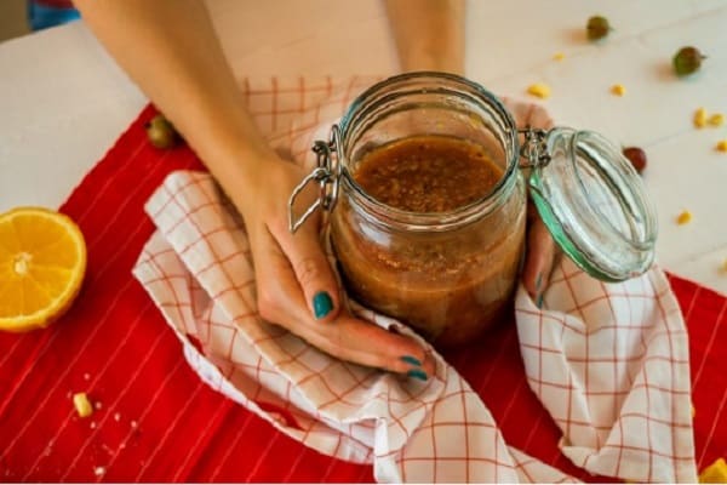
the jar lid located at x=594, y=204 len: 0.093 m.
3D dist the glass jar located at x=482, y=229 to the metal clasp located at x=321, y=177: 0.092 m.
the jar lid located at x=594, y=204 depth estimate: 0.778 m.
